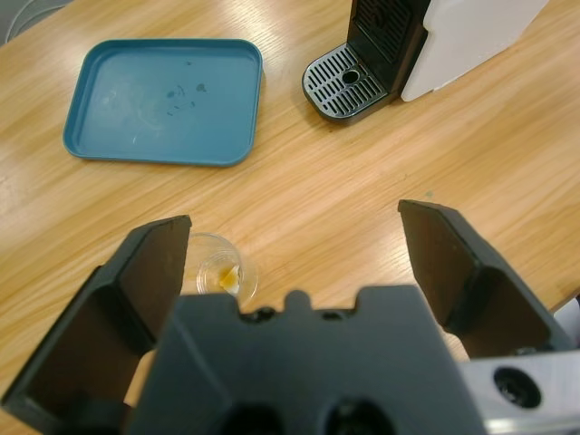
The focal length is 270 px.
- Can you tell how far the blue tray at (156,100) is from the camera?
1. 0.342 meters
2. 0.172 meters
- 1
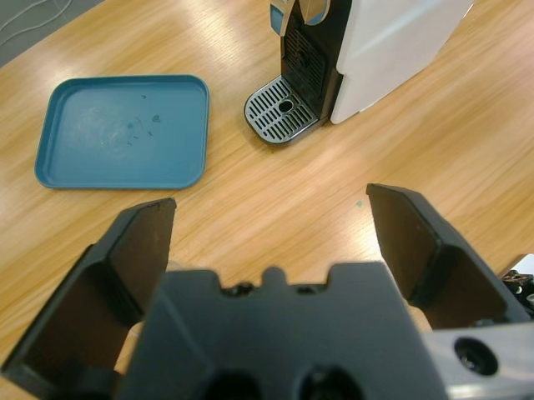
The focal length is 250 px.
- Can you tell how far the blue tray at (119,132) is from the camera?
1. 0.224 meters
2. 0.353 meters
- 2
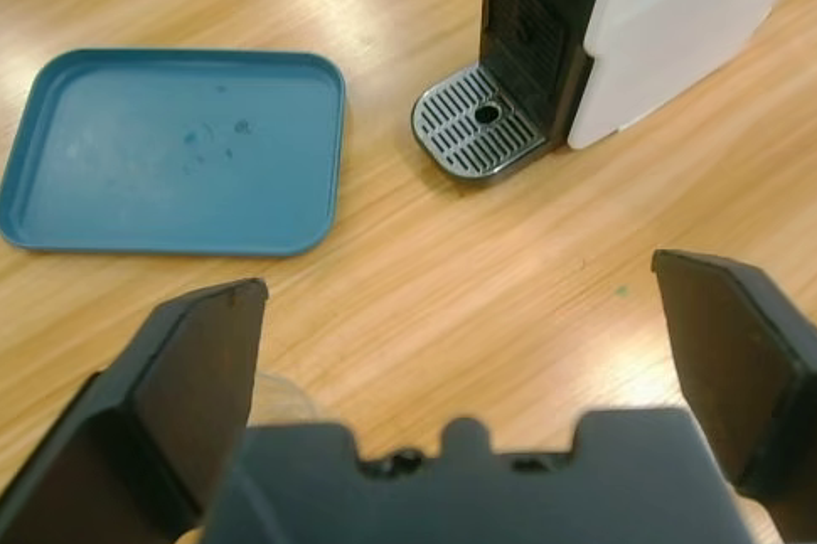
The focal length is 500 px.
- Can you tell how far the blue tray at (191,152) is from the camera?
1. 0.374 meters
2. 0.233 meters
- 1
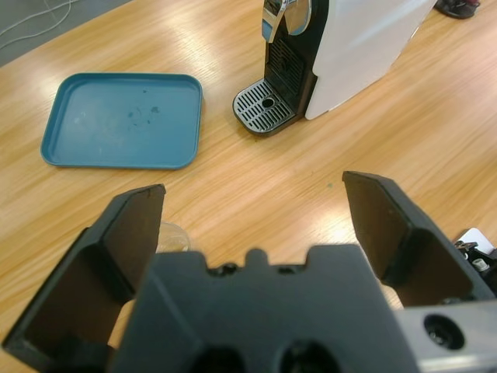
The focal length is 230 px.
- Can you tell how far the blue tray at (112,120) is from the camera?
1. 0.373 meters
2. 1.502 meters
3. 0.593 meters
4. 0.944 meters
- 1
